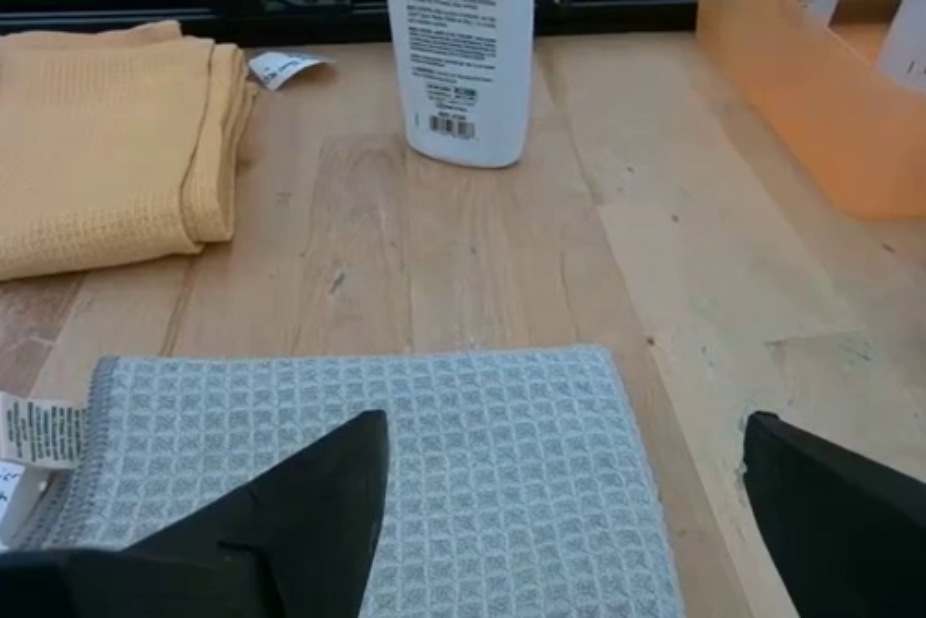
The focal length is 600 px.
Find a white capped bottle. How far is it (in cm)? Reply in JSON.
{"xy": [458, 78], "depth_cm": 29.0}
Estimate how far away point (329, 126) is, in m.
0.35
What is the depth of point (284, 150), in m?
0.33
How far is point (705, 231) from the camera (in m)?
0.29
